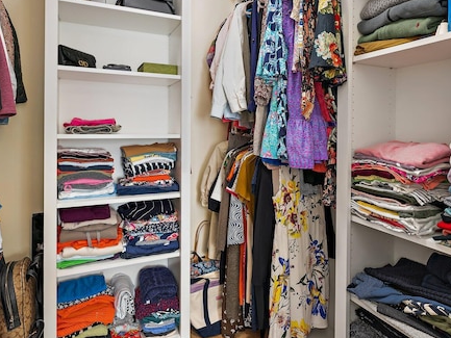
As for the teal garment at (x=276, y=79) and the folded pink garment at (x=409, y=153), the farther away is the teal garment.
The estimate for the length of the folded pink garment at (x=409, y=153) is 0.3 m.
